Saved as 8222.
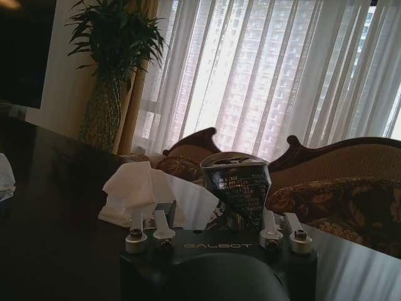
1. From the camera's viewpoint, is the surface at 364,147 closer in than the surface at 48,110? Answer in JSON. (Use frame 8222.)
{"value": true}
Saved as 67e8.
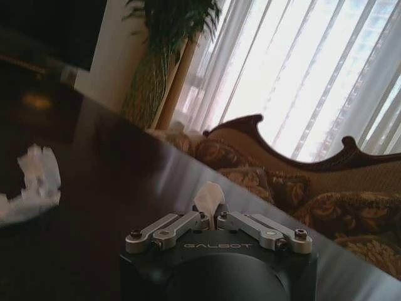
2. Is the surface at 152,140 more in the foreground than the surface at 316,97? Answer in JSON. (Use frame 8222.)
{"value": false}
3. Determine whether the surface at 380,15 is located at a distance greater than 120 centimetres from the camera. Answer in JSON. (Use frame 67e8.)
{"value": true}
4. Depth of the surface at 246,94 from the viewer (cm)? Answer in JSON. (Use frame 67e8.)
{"value_cm": 229}
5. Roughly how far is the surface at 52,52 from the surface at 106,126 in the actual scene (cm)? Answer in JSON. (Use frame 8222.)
{"value_cm": 91}
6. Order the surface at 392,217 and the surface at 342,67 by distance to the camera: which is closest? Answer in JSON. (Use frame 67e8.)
{"value": "surface at 392,217"}
